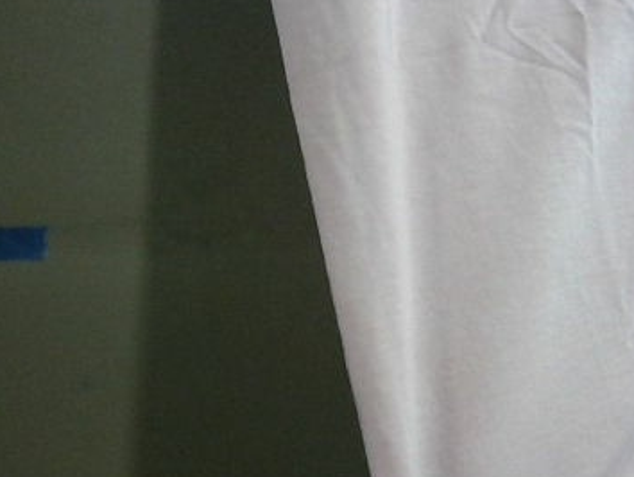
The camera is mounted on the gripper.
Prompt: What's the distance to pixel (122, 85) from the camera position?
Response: 252 millimeters.

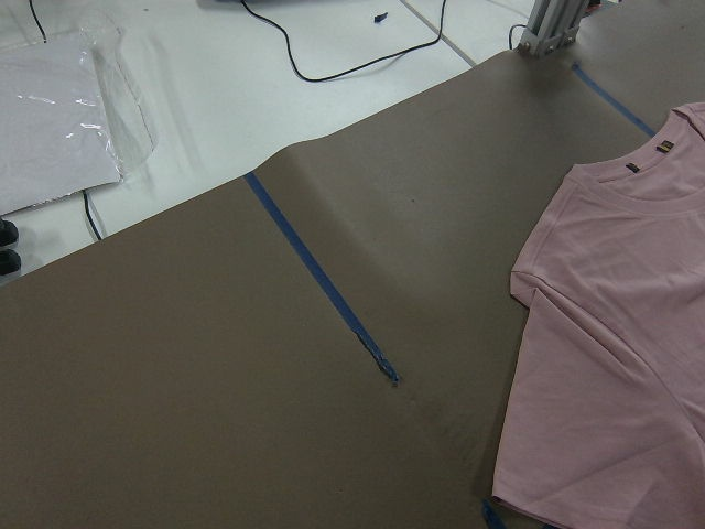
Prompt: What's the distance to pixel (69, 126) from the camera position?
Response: 663 millimeters.

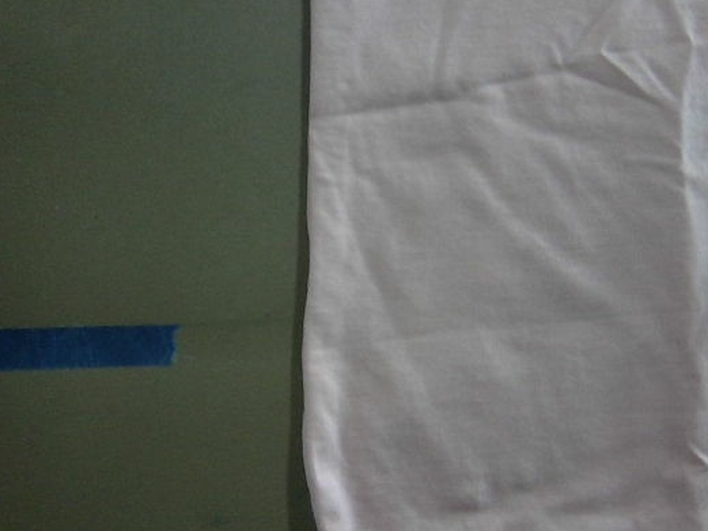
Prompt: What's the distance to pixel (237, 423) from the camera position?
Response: 160 millimeters.

